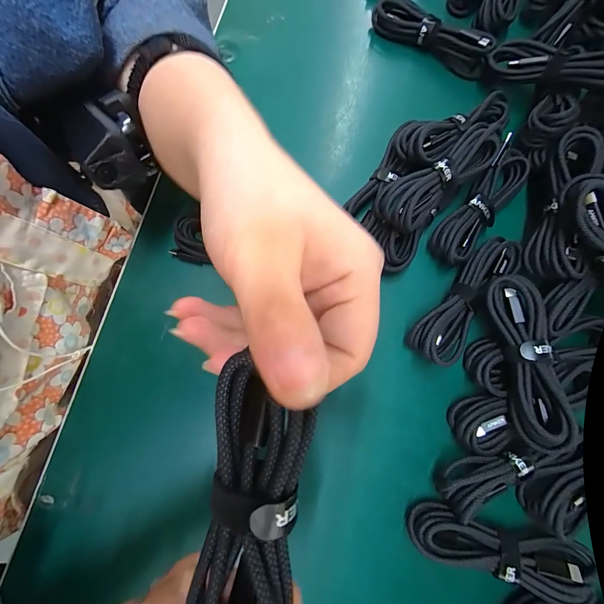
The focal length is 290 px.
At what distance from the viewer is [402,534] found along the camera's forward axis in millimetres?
202

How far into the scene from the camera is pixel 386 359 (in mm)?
228

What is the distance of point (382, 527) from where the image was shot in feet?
0.68

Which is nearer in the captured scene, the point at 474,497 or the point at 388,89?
the point at 474,497

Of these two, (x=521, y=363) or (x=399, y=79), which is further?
(x=399, y=79)

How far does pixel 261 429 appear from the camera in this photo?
8.8 centimetres

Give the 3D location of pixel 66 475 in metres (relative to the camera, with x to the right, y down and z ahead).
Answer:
(-0.163, 0.120, 0.204)

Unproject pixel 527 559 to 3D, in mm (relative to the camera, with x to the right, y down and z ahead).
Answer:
(141, 162, 184)

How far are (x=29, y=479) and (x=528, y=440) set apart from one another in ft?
1.18

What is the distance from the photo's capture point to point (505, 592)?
185 mm

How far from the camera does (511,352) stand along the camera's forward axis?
0.20 metres

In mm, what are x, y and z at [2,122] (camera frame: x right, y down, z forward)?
(-142, -85, 140)

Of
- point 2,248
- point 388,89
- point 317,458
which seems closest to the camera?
point 2,248

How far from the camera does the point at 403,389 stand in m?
0.22

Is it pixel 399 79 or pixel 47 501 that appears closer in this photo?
pixel 47 501

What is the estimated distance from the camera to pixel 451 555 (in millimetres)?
186

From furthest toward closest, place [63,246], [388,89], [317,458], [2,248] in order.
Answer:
[388,89], [317,458], [63,246], [2,248]

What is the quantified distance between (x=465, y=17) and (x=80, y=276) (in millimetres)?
425

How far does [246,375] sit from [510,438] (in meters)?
0.21

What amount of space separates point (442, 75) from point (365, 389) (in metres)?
0.30

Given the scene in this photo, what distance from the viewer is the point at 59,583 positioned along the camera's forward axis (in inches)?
7.59

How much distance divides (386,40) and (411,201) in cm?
20.2

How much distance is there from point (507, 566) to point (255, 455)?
0.20 m
